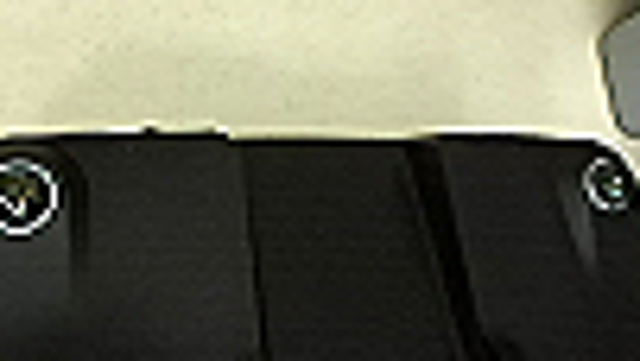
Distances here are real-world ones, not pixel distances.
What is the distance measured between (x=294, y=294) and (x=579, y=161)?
1.048ft

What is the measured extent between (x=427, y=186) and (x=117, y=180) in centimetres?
28.5

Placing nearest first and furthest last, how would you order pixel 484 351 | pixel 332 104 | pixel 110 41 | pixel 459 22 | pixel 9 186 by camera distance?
pixel 9 186
pixel 484 351
pixel 110 41
pixel 332 104
pixel 459 22

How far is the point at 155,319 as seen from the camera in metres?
0.422

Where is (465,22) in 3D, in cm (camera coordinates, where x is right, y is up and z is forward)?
(23.9, 26.3, 97.3)

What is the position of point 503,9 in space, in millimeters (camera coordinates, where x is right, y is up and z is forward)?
(311, 292, 1007)

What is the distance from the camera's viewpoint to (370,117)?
86.8 centimetres

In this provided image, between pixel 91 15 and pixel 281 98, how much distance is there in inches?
11.06

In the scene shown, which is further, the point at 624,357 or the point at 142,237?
the point at 624,357

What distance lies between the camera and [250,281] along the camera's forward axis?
0.450 meters

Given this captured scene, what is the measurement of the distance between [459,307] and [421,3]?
58.9cm

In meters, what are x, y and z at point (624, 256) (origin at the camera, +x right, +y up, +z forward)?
(0.291, -0.073, 0.583)

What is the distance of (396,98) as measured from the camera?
89.2 centimetres

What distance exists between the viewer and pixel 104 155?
44.7cm

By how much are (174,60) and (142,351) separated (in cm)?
46.9

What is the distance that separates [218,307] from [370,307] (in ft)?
0.458

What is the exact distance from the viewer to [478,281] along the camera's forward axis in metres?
0.515

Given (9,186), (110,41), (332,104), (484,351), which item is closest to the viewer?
(9,186)

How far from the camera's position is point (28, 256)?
0.407 m

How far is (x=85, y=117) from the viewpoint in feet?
2.337

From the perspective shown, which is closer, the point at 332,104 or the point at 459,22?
the point at 332,104

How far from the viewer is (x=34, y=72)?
2.303ft

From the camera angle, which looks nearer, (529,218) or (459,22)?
(529,218)
